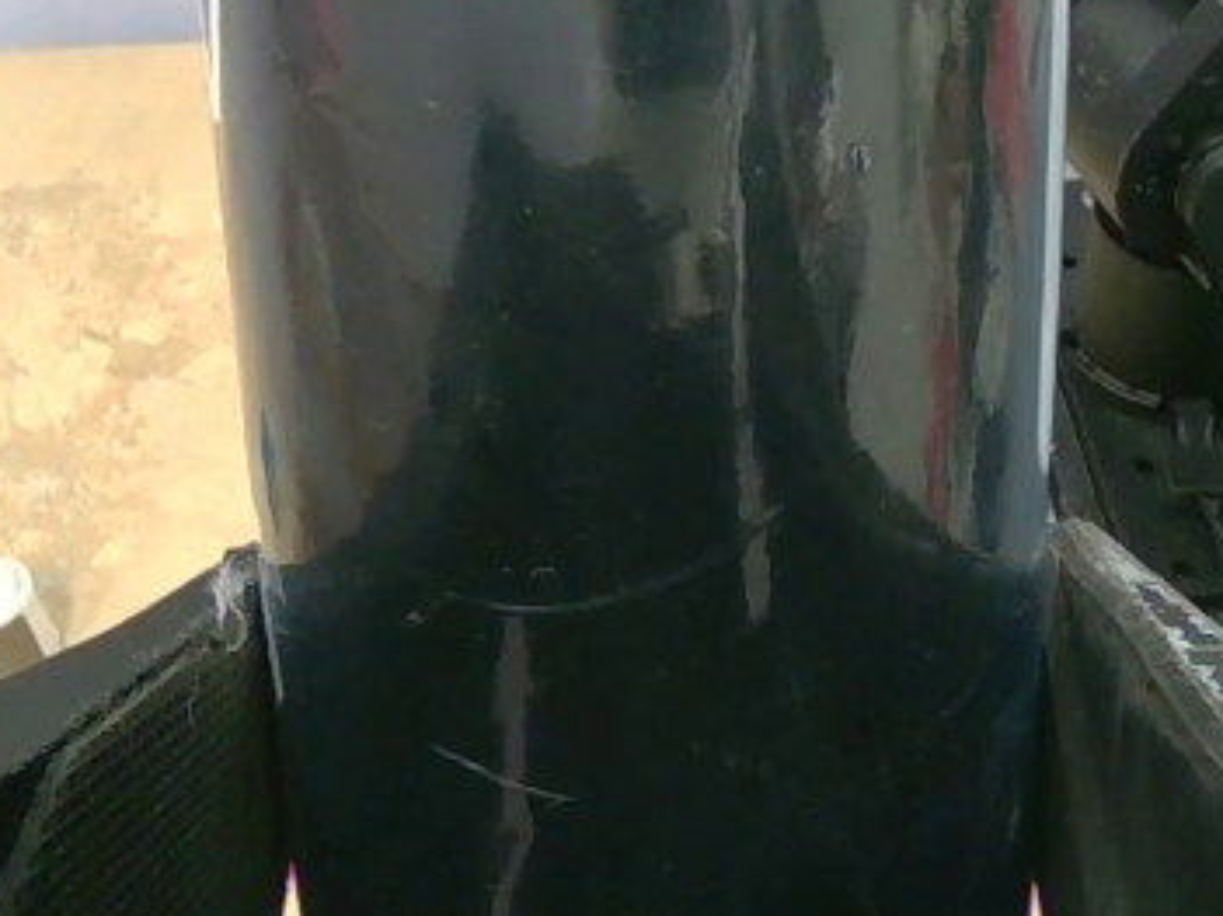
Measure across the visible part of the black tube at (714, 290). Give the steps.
Real size ~ 5.6 cm
Edge pixels: (235, 290), (1047, 290)
Size in the image = 1047 - 235 = 812 px
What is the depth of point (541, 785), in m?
0.101
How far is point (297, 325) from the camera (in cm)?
9.8
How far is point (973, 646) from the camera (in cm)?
10.7
